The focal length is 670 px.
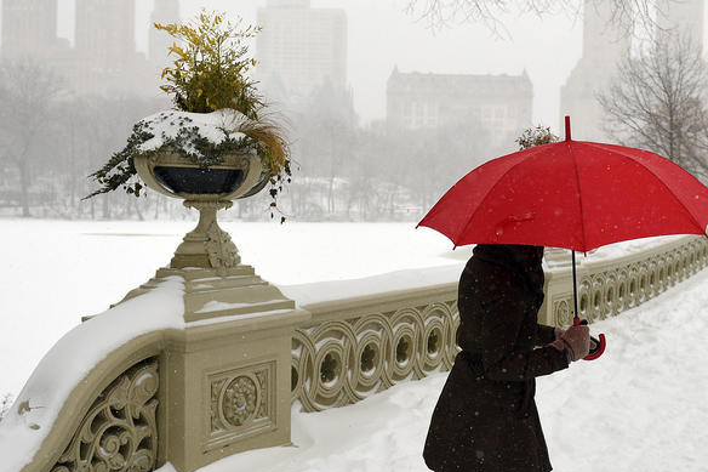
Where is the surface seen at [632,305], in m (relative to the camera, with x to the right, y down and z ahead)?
(3.92, 0.98, 9.01)

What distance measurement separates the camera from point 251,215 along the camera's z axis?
192 feet

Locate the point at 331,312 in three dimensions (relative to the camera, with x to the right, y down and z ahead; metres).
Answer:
(-0.15, 0.55, 4.90)

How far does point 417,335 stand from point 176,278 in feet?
7.64

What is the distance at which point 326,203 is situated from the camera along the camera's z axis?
45744 mm

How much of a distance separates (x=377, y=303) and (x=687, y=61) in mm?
29810

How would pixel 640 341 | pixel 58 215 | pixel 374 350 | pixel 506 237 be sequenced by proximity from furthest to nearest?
pixel 58 215 > pixel 640 341 > pixel 374 350 > pixel 506 237

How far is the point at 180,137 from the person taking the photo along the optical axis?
3891mm

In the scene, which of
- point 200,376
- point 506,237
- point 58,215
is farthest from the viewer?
point 58,215

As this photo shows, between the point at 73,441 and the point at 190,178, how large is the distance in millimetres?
1500

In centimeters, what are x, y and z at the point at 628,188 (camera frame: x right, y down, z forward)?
(95, -16, 221)

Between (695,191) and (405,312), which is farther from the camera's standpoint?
(405,312)

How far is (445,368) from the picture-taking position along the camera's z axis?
596cm

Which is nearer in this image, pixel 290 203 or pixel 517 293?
pixel 517 293

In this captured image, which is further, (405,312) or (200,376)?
(405,312)

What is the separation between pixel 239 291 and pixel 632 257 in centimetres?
653

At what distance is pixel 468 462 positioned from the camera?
2277mm

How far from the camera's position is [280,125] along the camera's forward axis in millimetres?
4405

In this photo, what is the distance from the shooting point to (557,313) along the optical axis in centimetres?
721

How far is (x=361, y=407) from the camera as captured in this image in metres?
5.08

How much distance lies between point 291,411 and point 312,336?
1.72ft

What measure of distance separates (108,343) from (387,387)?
8.12ft

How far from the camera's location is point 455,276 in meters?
6.03
